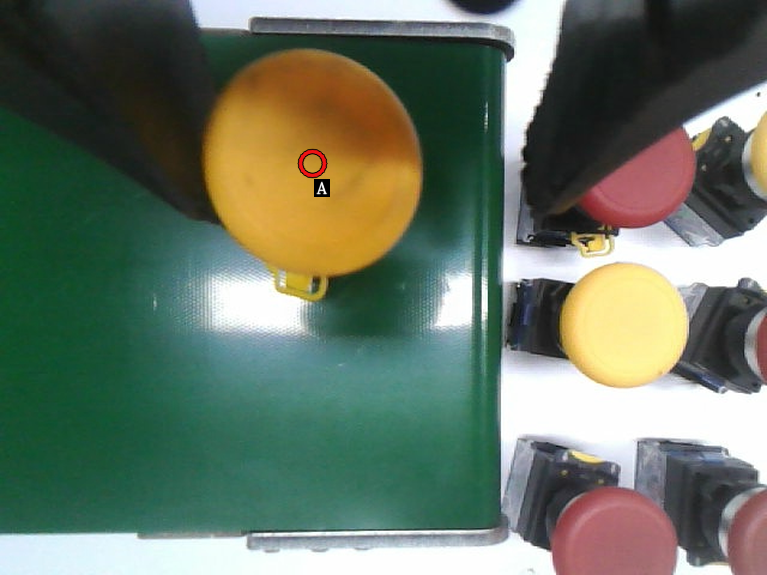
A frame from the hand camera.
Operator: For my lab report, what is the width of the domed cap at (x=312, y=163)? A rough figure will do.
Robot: about 41 mm
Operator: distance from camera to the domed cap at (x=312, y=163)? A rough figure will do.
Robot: about 107 mm
